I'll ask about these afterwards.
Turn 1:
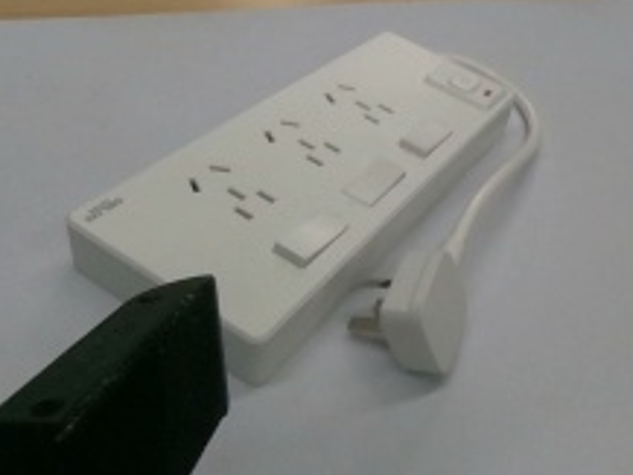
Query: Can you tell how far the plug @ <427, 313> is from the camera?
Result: 20.9 cm.
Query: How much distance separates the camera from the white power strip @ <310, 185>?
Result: 26.0 cm.
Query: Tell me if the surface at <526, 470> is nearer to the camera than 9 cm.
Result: No.
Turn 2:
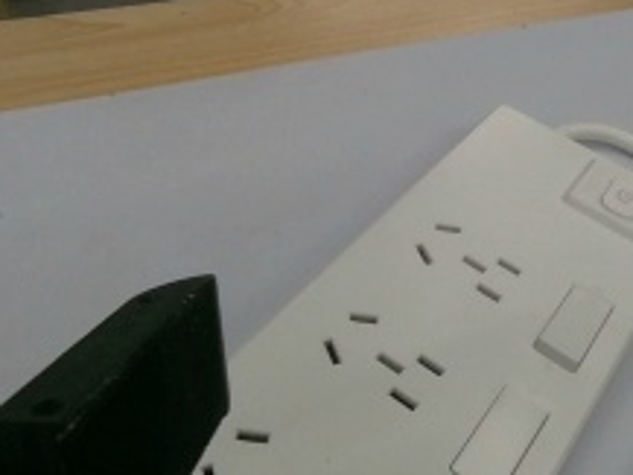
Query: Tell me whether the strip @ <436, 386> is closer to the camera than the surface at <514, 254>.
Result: Yes.
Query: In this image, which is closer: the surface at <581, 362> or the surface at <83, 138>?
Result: The surface at <581, 362>.
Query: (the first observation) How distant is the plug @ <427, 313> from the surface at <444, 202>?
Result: 10.3 cm.
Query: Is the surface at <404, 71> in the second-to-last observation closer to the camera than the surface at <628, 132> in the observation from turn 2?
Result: No.
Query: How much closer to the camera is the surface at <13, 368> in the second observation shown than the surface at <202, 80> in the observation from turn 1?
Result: 15.1 cm.
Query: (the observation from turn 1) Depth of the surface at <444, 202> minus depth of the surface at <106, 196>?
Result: 5.5 cm.
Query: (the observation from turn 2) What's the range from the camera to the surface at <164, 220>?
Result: 23.6 cm.
